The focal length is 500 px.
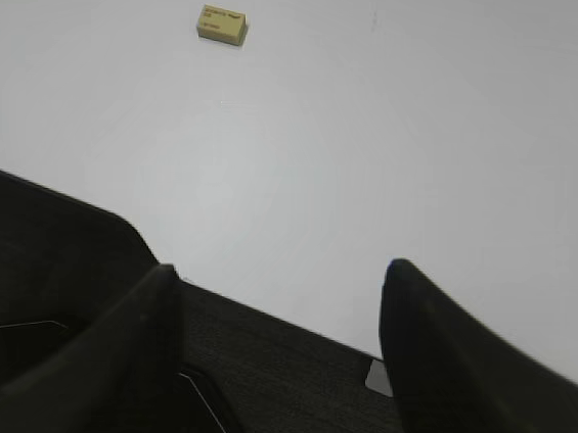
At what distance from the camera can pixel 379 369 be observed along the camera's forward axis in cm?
94.7

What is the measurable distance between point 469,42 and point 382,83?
75mm

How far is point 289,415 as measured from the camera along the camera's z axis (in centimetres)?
91.8

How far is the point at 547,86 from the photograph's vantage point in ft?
1.169

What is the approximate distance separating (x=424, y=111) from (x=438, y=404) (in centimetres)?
29.1

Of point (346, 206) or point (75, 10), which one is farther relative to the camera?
point (75, 10)

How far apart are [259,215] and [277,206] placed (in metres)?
0.013

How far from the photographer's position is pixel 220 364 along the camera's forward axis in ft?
3.087

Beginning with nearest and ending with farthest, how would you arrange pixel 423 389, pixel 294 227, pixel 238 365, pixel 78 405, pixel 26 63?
1. pixel 78 405
2. pixel 423 389
3. pixel 294 227
4. pixel 26 63
5. pixel 238 365

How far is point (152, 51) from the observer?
1.187 feet

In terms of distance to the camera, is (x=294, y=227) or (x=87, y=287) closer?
(x=294, y=227)

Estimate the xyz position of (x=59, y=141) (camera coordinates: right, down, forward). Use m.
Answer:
(-0.155, -0.051, 0.339)

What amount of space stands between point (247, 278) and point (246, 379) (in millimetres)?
675

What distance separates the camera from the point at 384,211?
0.326m

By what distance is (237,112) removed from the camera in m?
0.348

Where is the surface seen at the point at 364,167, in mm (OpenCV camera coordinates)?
(51, -33, 336)

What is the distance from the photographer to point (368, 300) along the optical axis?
309mm

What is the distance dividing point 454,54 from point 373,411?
2.393ft

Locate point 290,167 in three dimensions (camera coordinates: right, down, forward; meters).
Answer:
(0.001, -0.033, 0.335)

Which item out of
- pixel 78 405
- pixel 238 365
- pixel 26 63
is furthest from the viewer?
pixel 238 365

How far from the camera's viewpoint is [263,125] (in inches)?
13.57

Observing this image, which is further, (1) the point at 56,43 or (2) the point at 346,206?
(1) the point at 56,43

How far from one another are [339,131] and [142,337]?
272 millimetres
